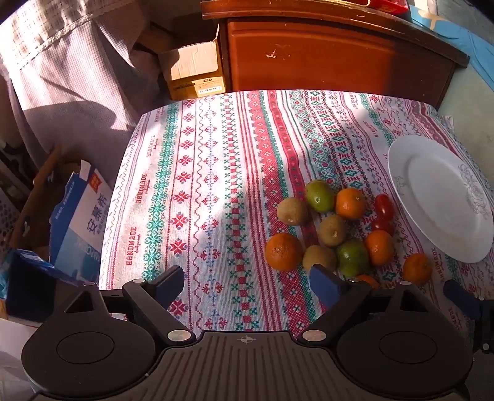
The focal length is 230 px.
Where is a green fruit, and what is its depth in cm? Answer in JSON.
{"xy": [320, 195], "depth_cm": 21.1}
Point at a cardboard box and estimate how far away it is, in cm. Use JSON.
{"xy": [193, 70], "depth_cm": 40.8}
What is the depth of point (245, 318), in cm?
17.3
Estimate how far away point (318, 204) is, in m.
0.211
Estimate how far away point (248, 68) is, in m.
0.310
